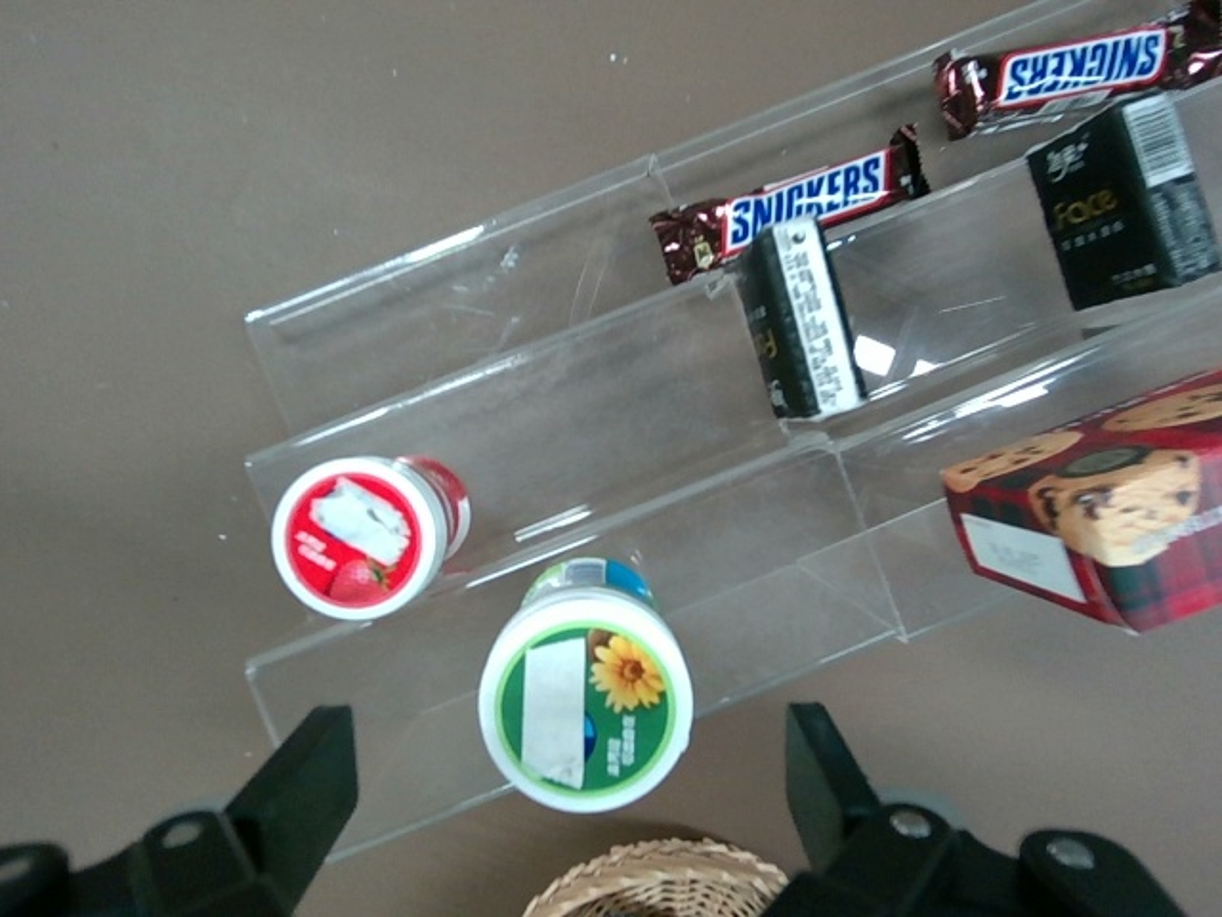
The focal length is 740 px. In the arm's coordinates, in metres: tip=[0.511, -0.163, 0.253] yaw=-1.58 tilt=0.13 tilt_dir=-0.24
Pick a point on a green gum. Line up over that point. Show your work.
Green gum: at (583, 698)
Where the gripper would land: (578, 673)
Error right in the picture ≈ 0.001 m
Error up in the picture ≈ -0.006 m
Picture right, in the arm's axes = (cos(yaw), sin(yaw)) = (cos(-1.58), sin(-1.58)) = (-0.009, -1.000)
Picture up, in the arm's axes = (-sin(yaw), cos(yaw)) = (1.000, -0.009)
Move = error right × picture right + error up × picture up = 0.001 × (-0.009, -1.000) + (-0.006) × (1.000, -0.009) = (-0.006, -0.001) m
New position = tip + move = (0.511, -0.163) + (-0.006, -0.001) = (0.505, -0.164) m
Length of the move = √((-0.006)² + (-0.001)²) = 0.006 m
Lined up before the move (within 0.02 m)? 0.006 < 0.02, so yes
